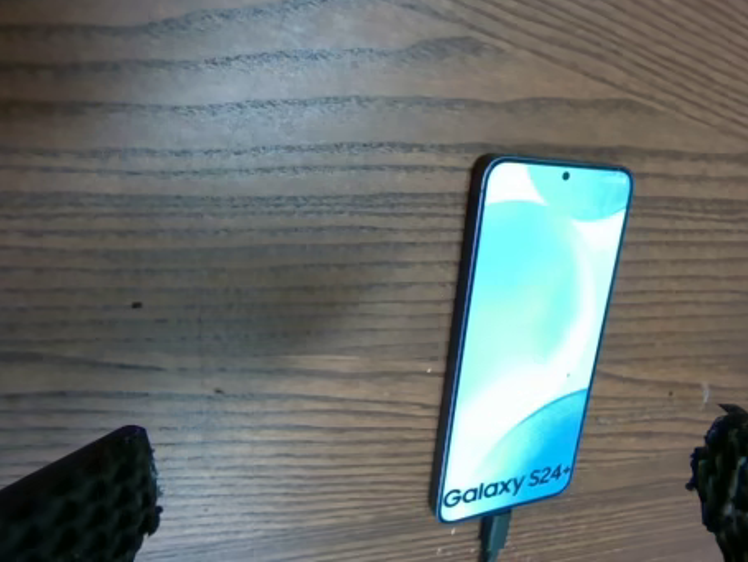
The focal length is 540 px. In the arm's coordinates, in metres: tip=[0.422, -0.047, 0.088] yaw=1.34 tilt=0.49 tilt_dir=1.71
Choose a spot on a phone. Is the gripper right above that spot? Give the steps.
Phone: at (549, 206)
Where the gripper would land: (280, 294)
Error right in the image ≈ 0.101 m
Error up in the image ≈ 0.024 m
Image right, in the arm's axes = (cos(yaw), sin(yaw)) = (cos(1.34), sin(1.34)) = (0.229, 0.973)
Image up, in the arm's axes = (-sin(yaw), cos(yaw)) = (-0.973, 0.229)
Move = error right · image right + error up · image up = 0.101 · (0.229, 0.973) + 0.024 · (-0.973, 0.229) = (0.000, 0.104) m
Goal = tip + move = (0.422, -0.047) + (0.000, 0.104) = (0.422, 0.057) m
Distance to move = √(0.000² + 0.104²) = 0.104 m
Lined up (within 0.02 m)? 0.104 ≥ 0.02, so no
